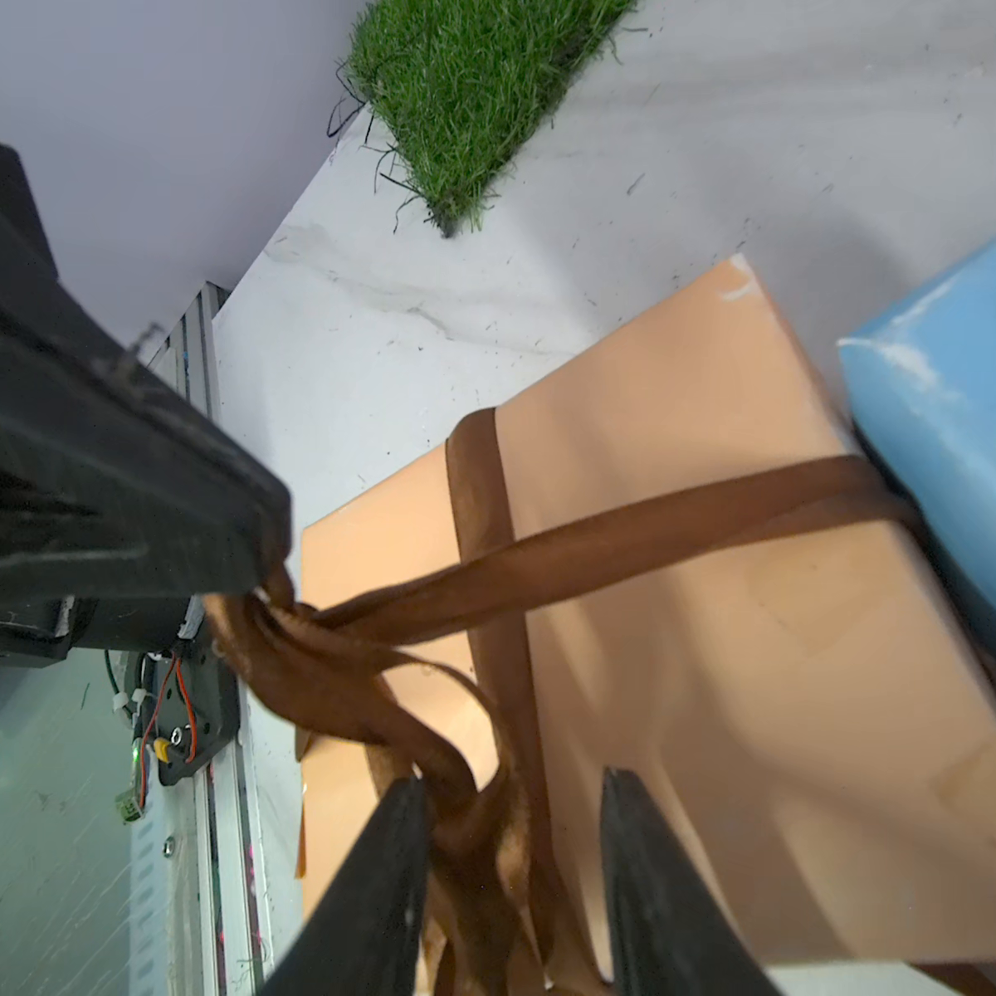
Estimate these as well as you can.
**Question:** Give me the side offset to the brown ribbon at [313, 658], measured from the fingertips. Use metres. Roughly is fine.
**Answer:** left by 0.03

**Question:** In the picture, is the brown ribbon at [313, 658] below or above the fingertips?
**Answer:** above

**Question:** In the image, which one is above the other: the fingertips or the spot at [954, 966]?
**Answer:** the fingertips

